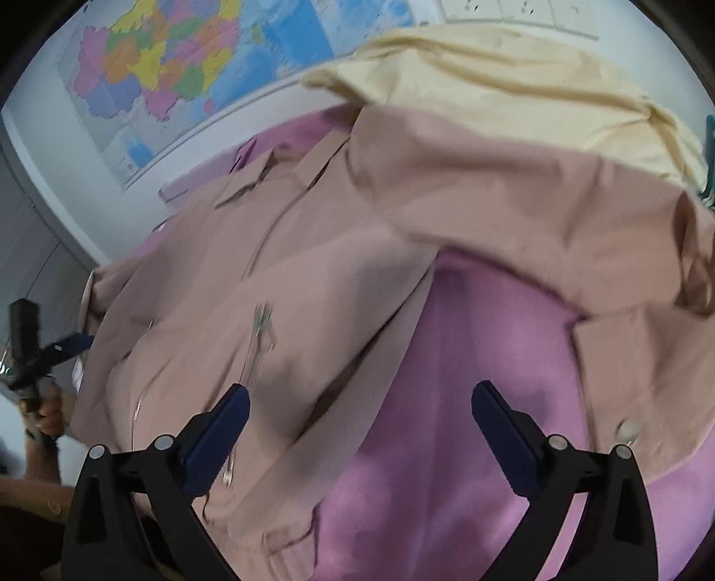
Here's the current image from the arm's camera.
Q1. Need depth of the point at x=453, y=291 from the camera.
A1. 17.1 centimetres

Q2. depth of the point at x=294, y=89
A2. 34.1 centimetres

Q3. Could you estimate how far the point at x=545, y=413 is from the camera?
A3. 10.8 centimetres

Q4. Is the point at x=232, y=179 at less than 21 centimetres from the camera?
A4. nope

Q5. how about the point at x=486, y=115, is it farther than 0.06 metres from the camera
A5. yep

